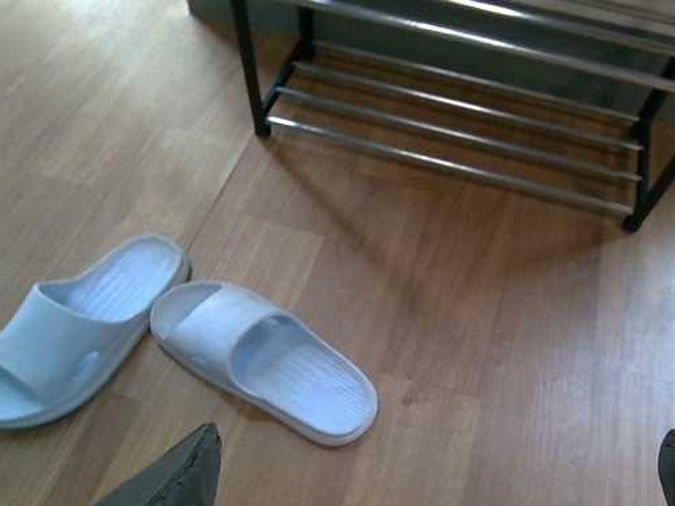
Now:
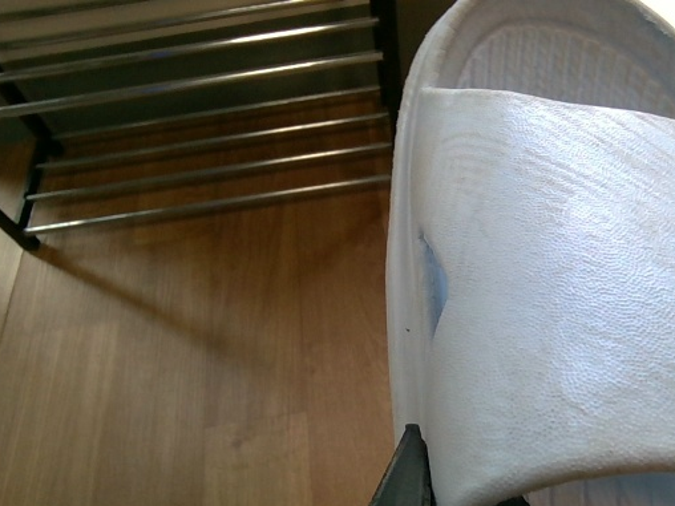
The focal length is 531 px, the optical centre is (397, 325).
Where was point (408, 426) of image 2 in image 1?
on the gripper
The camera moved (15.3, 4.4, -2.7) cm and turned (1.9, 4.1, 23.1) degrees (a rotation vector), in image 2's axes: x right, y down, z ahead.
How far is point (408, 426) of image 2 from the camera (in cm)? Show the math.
In image 1: it moves with the camera, so can't triangulate
Depth by eye ~ 9.1 cm
